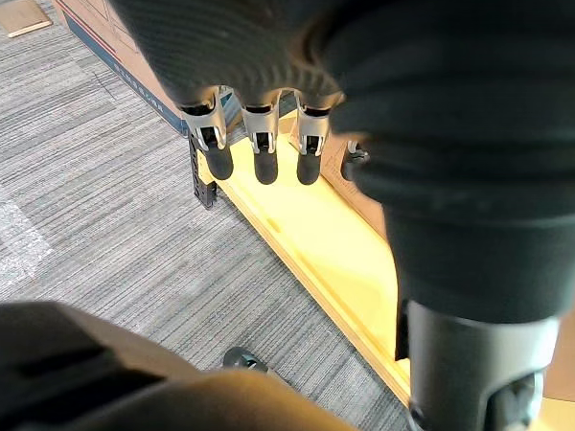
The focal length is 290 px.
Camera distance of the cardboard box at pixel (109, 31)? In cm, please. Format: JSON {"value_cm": 65.4}
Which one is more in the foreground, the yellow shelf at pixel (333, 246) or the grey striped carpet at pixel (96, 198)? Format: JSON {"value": "yellow shelf"}
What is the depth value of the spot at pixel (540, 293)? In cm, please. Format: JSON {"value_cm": 4.4}
